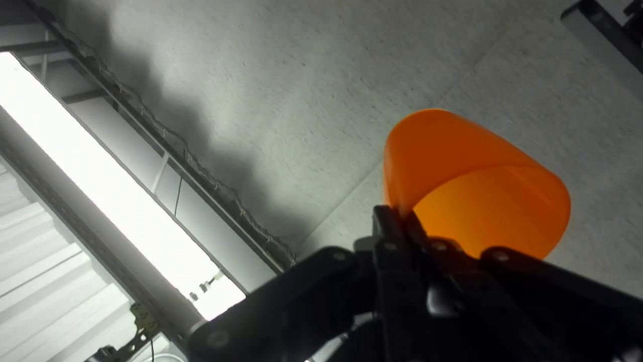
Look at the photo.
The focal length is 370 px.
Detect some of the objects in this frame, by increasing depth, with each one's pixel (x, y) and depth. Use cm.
white light panel: [121, 199]; 161.8 cm
black metal frame: [270, 254]; 171.1 cm

